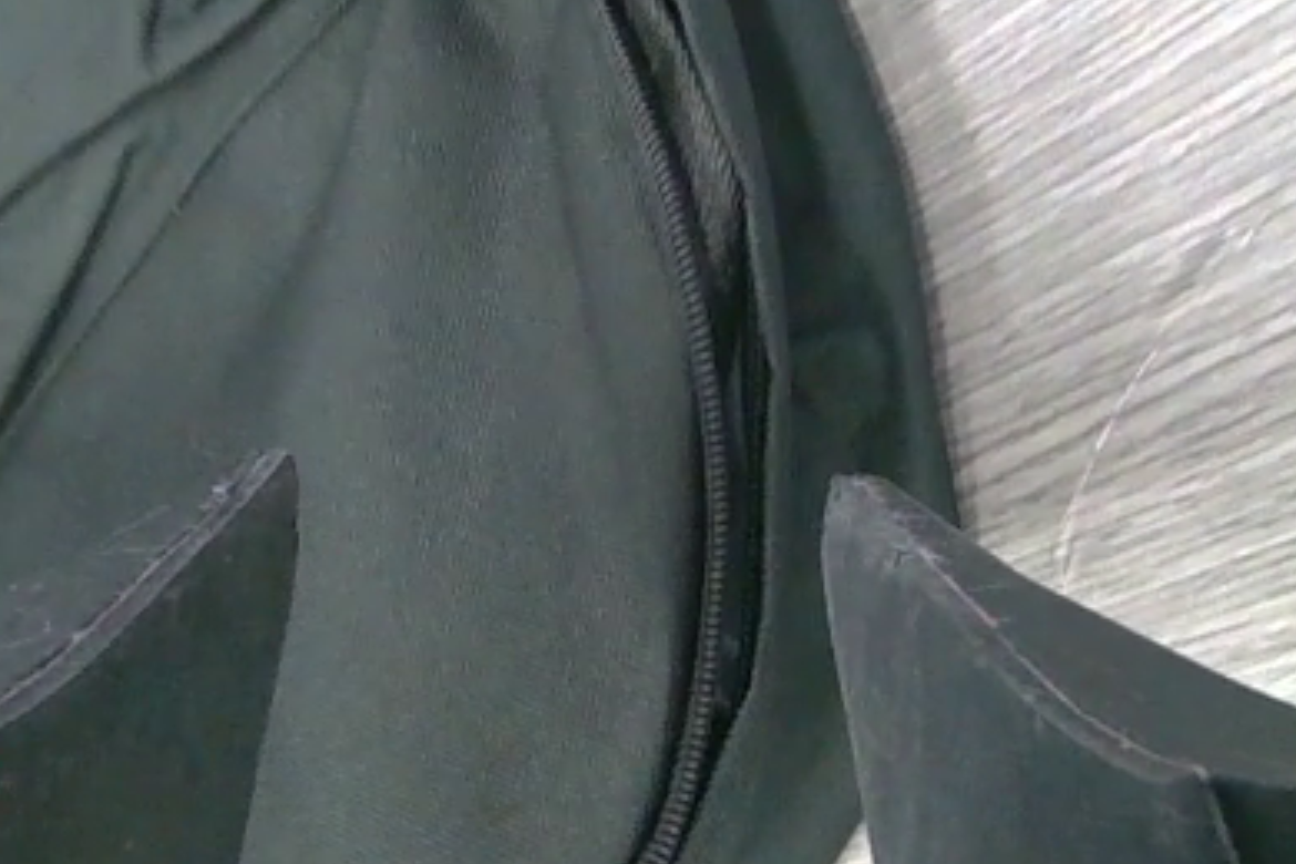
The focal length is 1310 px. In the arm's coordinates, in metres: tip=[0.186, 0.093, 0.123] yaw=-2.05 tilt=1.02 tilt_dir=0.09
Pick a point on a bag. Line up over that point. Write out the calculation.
Bag: at (230, 1)
Spot straight below the gripper: (791, 448)
Error right in the picture: about -0.118 m
Error up in the picture: about 0.075 m
Picture right, in the arm's axes = (cos(yaw), sin(yaw)) = (cos(-2.05), sin(-2.05)) = (-0.461, -0.887)
Picture up, in the arm's axes = (-sin(yaw), cos(yaw)) = (0.887, -0.461)
Move = error right * picture right + error up * picture up = -0.118 * (-0.461, -0.887) + 0.075 * (0.887, -0.461) = (0.121, 0.070) m
Target = tip + move = (0.186, 0.093) + (0.121, 0.070) = (0.307, 0.163) m
Distance to move = sqrt(0.121^2 + 0.070^2) = 0.140 m
Lined up before moving (within 0.02 m)? 0.140 >= 0.02, so no
